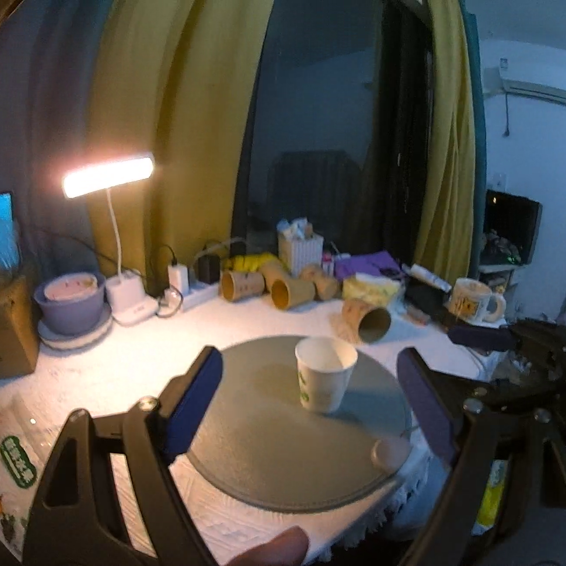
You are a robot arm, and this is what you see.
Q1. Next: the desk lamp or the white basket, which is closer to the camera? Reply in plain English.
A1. The desk lamp is closest.

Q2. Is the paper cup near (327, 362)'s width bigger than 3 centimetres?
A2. Yep.

